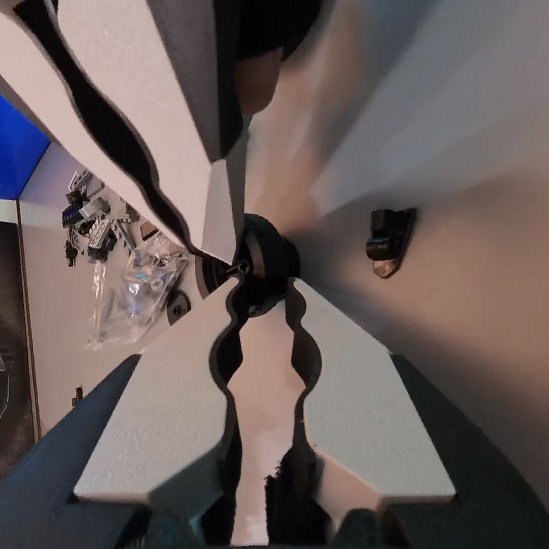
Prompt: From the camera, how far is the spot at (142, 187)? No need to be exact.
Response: Roughly 12cm

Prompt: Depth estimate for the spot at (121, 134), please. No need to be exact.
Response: Roughly 11cm

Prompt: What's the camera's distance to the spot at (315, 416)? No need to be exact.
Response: Roughly 7cm

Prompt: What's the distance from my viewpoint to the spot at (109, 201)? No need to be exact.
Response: Roughly 30cm

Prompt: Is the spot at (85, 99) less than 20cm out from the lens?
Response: Yes

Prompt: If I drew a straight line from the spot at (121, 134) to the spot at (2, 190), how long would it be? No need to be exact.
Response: Roughly 52cm

